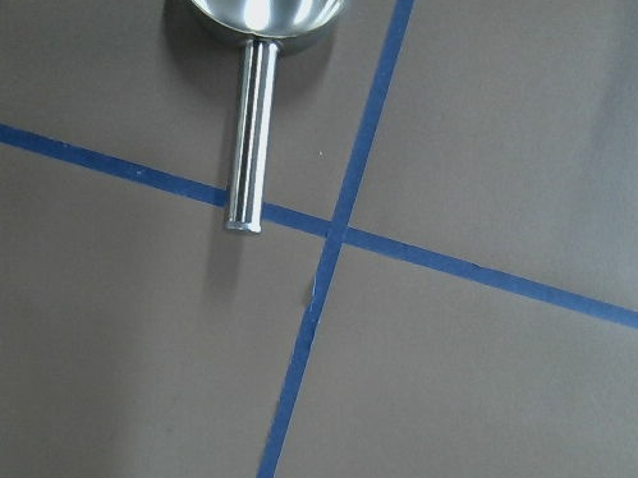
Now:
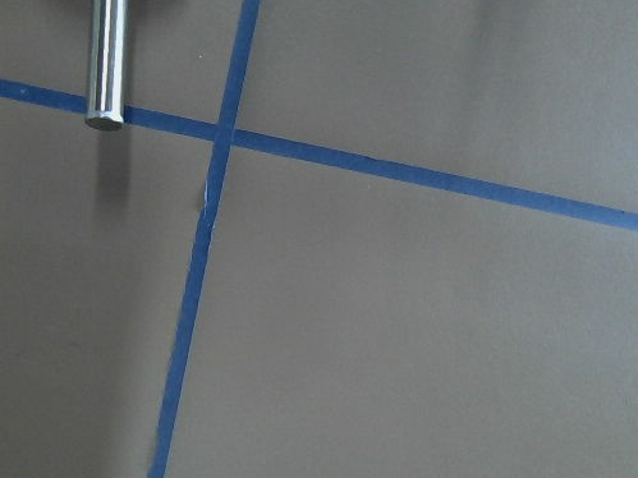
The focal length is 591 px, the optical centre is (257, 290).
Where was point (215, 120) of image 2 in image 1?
[329, 217]
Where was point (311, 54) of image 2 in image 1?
[429, 159]
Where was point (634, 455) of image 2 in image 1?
out of view
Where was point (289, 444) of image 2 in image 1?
out of view
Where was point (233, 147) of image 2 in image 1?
[344, 245]
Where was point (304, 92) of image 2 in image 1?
[419, 196]
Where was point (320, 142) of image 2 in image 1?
[429, 246]
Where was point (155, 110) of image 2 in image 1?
[270, 202]
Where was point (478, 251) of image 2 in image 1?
[571, 363]
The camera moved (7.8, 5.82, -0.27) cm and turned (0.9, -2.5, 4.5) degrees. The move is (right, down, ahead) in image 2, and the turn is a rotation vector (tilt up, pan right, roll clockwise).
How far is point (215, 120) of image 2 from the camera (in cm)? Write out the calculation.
Match in image 1: (329, 217)
Lens distortion: small
With the camera's turn undone = (329, 217) rotated by (-0.9, 2.5, -4.5) degrees = (350, 220)
Shift in x = 350 − 215 = 135 px
Pixels from centre = 350 − 257 = 93 px
Depth = (focal length × move right − pixels from centre × move ahead) ÷ shift = (591 × 7.8 − 93 × (-0.27)) ÷ 135 = (4609.8 − (-25.11)) ÷ 135 = 4634.91 ÷ 135 = 34.3 cm
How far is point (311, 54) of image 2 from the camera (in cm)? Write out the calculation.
Match in image 1: (429, 159)
Lens distortion: small
With the camera's turn undone = (429, 159) rotated by (-0.9, 2.5, -4.5) degrees = (446, 153)
Shift in x = 446 − 311 = 135 px
Pixels from centre = 446 − 257 = 189 px
Depth = (focal length × move right − pixels from centre × move ahead) ÷ shift = (591 × 7.8 − 189 × (-0.27)) ÷ 135 = (4609.8 − (-51.03)) ÷ 135 = 4660.83 ÷ 135 = 34.5 cm
